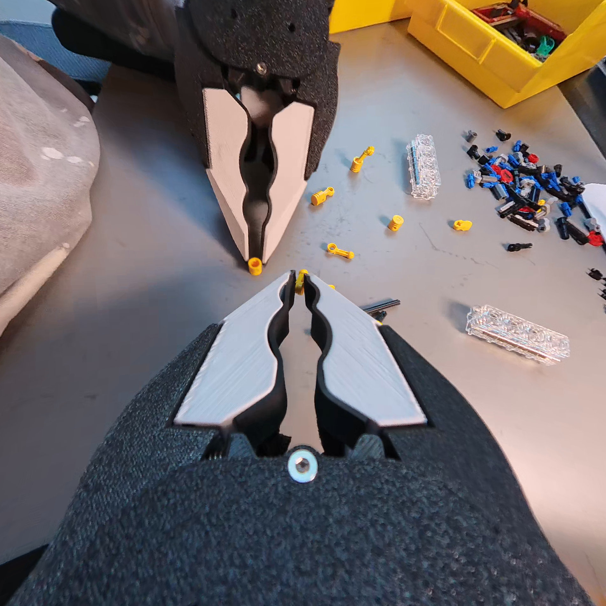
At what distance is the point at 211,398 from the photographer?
6.9 centimetres

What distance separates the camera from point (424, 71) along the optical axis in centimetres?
34.0

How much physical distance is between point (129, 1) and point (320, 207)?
0.633ft

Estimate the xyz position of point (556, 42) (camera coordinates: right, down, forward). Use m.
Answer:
(0.403, -0.415, 0.406)

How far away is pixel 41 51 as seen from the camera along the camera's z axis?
0.961ft

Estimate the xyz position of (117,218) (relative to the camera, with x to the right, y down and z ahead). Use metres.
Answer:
(-0.142, -0.064, 0.195)

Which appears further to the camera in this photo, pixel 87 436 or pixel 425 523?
pixel 87 436

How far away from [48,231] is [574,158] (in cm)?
52.9

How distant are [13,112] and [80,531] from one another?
22.3 centimetres

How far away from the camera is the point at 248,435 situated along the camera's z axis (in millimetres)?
69

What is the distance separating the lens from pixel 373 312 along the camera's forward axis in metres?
0.192

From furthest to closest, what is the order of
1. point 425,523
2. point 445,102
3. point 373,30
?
point 373,30
point 445,102
point 425,523

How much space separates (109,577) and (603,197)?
0.466m

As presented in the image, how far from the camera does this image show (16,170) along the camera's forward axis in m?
0.145

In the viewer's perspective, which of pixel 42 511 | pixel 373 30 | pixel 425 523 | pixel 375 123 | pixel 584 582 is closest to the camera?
pixel 425 523

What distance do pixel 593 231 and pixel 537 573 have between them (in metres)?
0.360

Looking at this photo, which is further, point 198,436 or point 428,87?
point 428,87

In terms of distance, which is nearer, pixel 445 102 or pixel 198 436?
pixel 198 436

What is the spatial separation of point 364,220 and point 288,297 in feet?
0.474

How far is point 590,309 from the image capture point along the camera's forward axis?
0.227m

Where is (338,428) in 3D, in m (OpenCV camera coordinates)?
(0.010, 0.036, 0.073)

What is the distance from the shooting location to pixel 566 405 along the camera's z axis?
0.190 m

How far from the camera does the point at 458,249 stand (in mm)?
232
